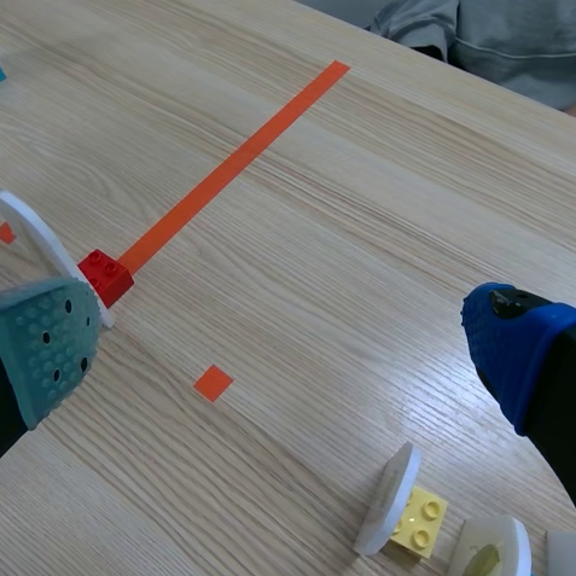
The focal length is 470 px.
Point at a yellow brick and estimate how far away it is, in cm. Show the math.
Location: (420, 523)
Edges: (408, 551), (433, 494)
Span in the image = sqrt((433 - 408)^2 + (551 - 494)^2) = 62 px
Physical span: about 3.3 cm
Depth = focal length * physical span / span in the image = 470 * 3.3 / 62 = 25.0 cm
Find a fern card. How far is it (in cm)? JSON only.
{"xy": [46, 248], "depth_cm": 26.8}
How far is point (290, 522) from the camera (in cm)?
27.9
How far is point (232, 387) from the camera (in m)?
0.32
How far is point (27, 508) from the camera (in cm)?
27.9
